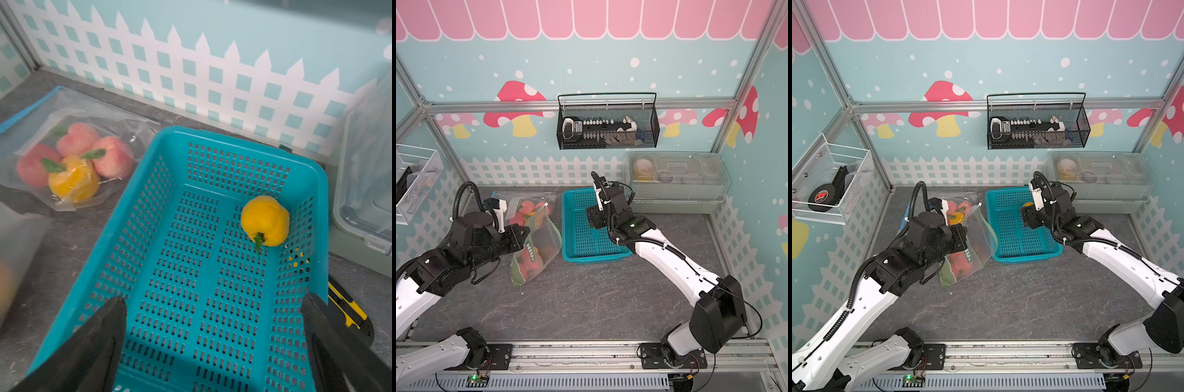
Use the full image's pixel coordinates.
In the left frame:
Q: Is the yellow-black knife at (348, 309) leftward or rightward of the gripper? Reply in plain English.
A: The yellow-black knife at (348, 309) is positioned to the gripper's right.
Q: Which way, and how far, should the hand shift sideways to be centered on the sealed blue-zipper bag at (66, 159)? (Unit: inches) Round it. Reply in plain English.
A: The lateral offset of the sealed blue-zipper bag at (66, 159) from the gripper fingertips is 10 in to the left.
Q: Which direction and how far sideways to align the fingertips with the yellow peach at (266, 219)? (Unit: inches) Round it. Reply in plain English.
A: Measured sideways from the fingers, the position of the yellow peach at (266, 219) is 3 in to the right.
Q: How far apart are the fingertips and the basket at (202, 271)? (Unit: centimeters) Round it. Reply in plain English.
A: The basket at (202, 271) lies roughly 26 cm from the fingertips.
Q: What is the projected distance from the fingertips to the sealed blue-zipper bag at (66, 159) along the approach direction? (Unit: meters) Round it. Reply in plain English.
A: The fingertips would draw even with the sealed blue-zipper bag at (66, 159) after a forward move of 0.28 m.
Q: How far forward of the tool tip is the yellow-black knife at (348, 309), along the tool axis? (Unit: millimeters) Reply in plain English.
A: In the pointing direction, the distance still to close between the jaws and the yellow-black knife at (348, 309) is 148 mm.
